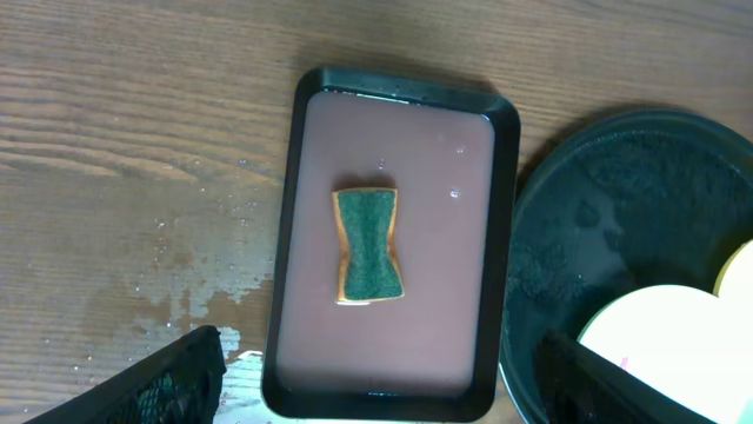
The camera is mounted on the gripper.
the sponge @ (x=370, y=282) approach depth from fingertips:
186 millimeters
the sponge @ (x=370, y=282) left/right from fingers:
left: 8 millimeters
